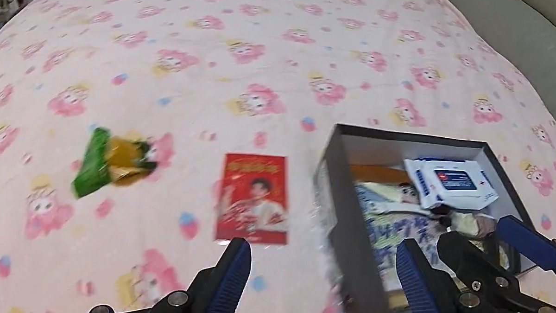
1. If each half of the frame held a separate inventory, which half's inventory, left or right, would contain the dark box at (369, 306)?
Right
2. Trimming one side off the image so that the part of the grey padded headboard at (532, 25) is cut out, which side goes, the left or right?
Right
